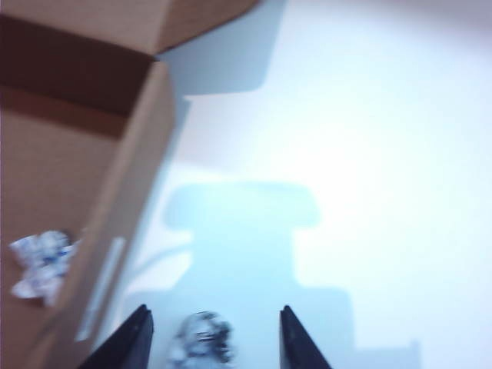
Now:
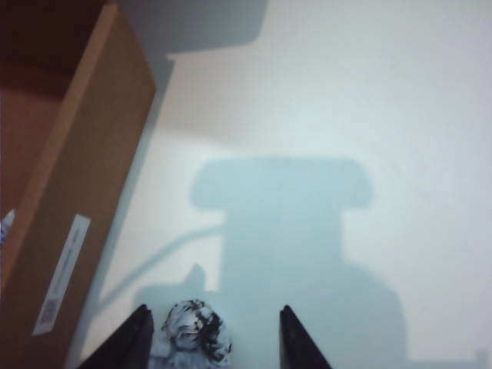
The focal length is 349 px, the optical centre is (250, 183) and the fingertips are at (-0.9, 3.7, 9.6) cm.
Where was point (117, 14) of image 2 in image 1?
[166, 70]
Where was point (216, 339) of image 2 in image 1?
[225, 343]
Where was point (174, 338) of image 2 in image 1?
[190, 344]
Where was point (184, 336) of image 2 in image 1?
[198, 342]
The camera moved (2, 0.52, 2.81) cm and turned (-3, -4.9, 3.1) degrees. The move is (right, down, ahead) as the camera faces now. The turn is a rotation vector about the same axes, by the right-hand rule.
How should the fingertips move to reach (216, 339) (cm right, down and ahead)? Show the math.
Same point in image 1: (225, 343)
Lens distortion: small
Corrected for the turn = (225, 343) rotated by (3, 4.9, -3.1) degrees = (263, 321)
Disparity in x = 263 - 216 = 47 px
Pixels from centre = 263 - 250 = 13 px
Depth = (focal length * move right - pixels from centre * move ahead) / disparity = (349 * 2 - 13 * 2.81) / 47 = (698 - 36.53) / 47 = 661.47 / 47 = 14.1 cm
Right of the camera = (x - centre x) * depth / focal length = (216 - 250) * 14.1 / 349 = -1.4 cm
Down from the camera = (y - centre y) * depth / focal length = (339 - 183) * 14.1 / 349 = 6.3 cm
Offset = (right, down, depth) - fingertips = (-1.4, 6.3, 14.1) - (-0.9, 3.7, 9.6) = (-0.5, 2.6, 4.5) cm
Between the fingers? no
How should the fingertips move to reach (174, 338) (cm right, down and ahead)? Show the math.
Same point in image 1: (190, 344)
Lens distortion: small
Corrected for the turn = (190, 344) rotated by (3, 4.9, -3.1) degrees = (229, 323)
Disparity in x = 229 - 174 = 55 px
Pixels from centre = 229 - 250 = -21 px
Depth = (focal length * move right - pixels from centre * move ahead) / disparity = (349 * 2 - (-21) * 2.81) / 55 = (698 - (-59.01)) / 55 = 757.01 / 55 = 13.8 cm
Right of the camera = (x - centre x) * depth / focal length = (174 - 250) * 13.8 / 349 = -3.0 cm
Down from the camera = (y - centre y) * depth / focal length = (338 - 183) * 13.8 / 349 = 6.1 cm
Offset = (right, down, depth) - fingertips = (-3.0, 6.1, 13.8) - (-0.9, 3.7, 9.6) = (-2.1, 2.4, 4.2) cm
Between the fingers? no
